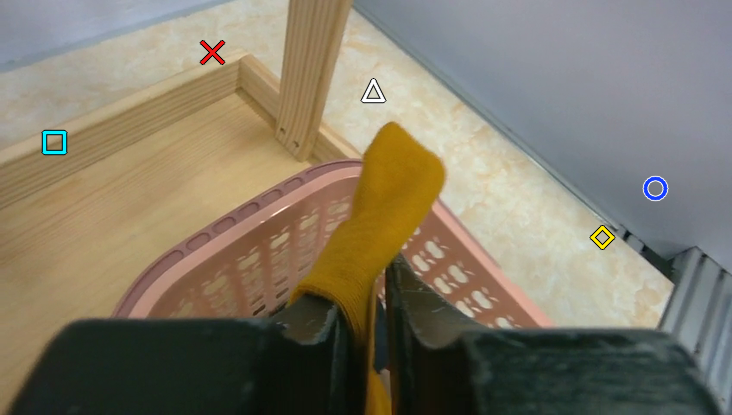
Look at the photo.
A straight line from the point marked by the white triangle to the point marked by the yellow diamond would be 36.5 cm long.
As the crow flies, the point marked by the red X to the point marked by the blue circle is 62.1 cm.
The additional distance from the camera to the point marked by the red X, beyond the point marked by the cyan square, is 16.1 cm.
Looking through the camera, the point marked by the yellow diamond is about 48.9 cm away.
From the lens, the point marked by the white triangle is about 51.8 cm away.
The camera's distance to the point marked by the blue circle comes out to 50.5 cm.
